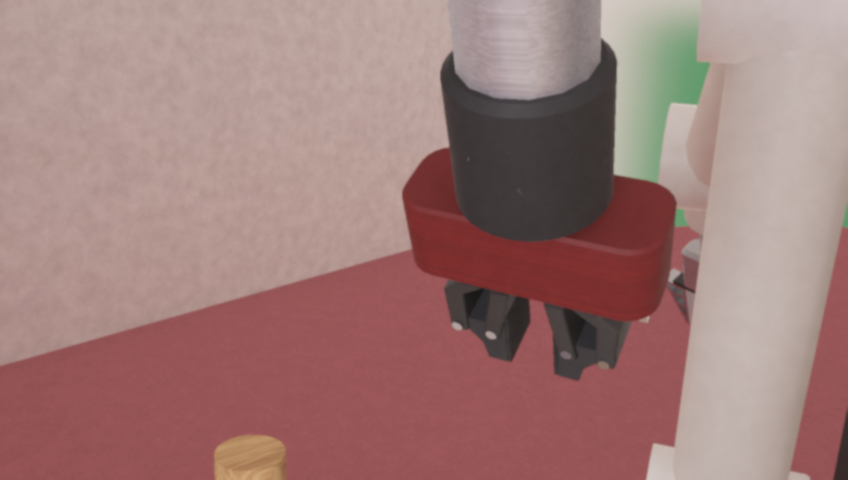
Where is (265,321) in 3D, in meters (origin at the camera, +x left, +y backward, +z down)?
(0.704, -3.772, 0.362)

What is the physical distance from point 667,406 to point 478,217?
3047 millimetres

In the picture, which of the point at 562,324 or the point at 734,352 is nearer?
the point at 562,324

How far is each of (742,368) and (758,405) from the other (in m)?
0.030

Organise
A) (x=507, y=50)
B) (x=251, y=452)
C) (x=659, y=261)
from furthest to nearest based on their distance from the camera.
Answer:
(x=251, y=452) > (x=659, y=261) > (x=507, y=50)

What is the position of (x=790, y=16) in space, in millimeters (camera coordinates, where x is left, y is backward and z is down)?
(-192, -445, -117)

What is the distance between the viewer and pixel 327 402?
3051 millimetres

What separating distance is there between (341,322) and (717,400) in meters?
3.287

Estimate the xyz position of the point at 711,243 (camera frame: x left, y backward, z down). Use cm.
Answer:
(-18.4, -54.3, 0.2)

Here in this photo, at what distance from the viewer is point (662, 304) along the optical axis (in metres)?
4.207

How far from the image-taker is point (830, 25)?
442mm

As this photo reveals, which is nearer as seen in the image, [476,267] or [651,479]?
[476,267]

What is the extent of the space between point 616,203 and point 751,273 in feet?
0.881

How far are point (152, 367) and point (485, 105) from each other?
127.73 inches

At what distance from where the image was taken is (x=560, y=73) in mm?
244

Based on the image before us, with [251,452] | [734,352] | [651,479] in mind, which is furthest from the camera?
[651,479]

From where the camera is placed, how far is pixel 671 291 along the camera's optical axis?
1.036 metres

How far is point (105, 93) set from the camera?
3315 millimetres

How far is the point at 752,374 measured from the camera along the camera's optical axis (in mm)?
550

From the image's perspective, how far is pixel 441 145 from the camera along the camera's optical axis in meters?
4.957

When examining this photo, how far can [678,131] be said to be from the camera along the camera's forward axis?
2.703ft

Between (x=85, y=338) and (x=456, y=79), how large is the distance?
3.533 metres
